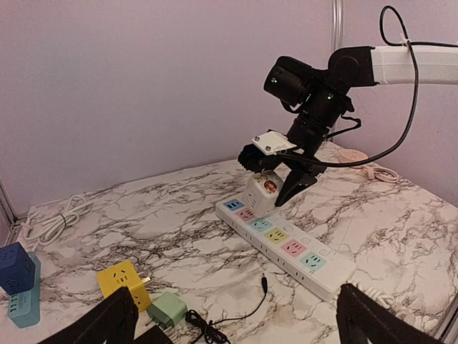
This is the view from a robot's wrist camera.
The power strip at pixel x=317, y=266 stays where it is. Does the yellow cube socket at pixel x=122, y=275 need to be moved left or right to reach it?
Right.

Is advancing the gripper 470 millimeters enough to take its fingertips past the power strip?
Yes.

